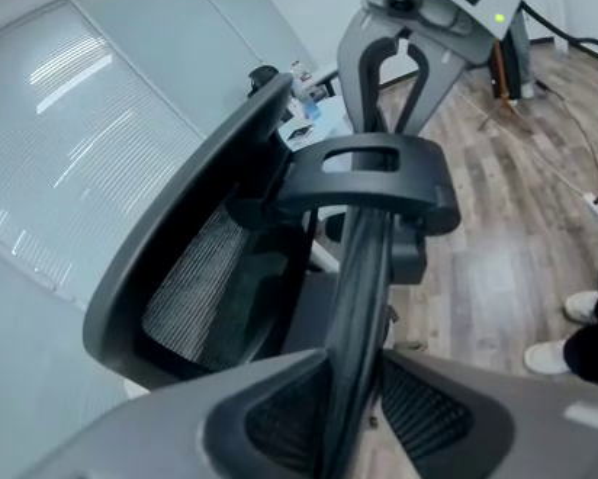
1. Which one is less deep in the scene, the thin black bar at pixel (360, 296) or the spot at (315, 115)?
the thin black bar at pixel (360, 296)
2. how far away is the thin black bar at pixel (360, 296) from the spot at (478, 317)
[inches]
approximately 41.9 inches
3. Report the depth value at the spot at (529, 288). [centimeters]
approximately 64.4 centimeters
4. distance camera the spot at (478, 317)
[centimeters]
approximately 75.5 centimeters
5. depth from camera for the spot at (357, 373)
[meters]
approximately 0.091 meters
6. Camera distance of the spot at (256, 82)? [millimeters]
approximately 1593 millimeters
